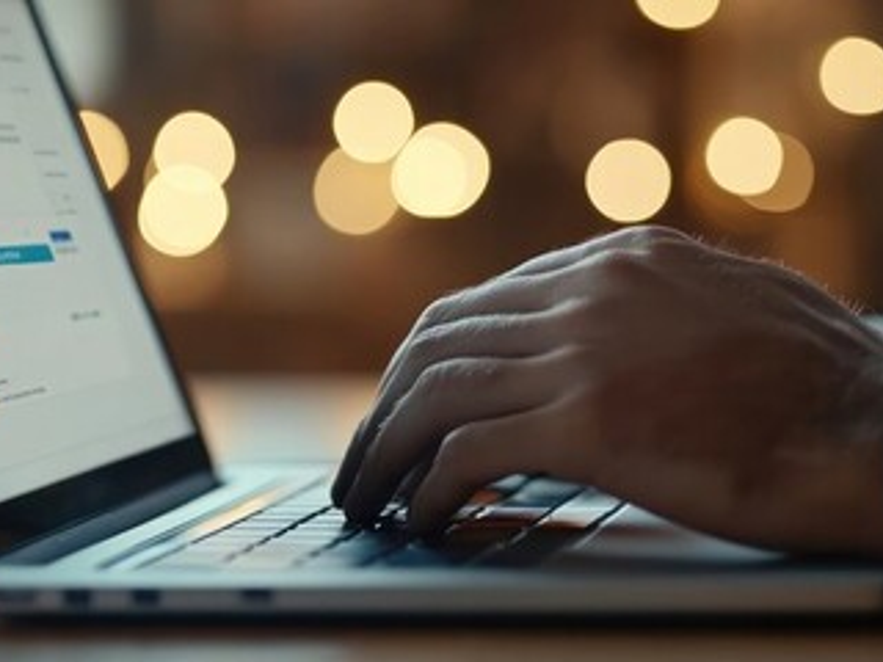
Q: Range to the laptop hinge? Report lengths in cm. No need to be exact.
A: 119 cm
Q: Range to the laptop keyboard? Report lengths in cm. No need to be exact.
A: 112 cm
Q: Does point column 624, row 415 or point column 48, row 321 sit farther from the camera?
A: point column 48, row 321
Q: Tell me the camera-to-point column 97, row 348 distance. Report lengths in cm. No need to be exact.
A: 128 cm
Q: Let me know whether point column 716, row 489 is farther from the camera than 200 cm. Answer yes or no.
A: no
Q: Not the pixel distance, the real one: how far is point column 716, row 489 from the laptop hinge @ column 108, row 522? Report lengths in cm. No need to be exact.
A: 23 cm
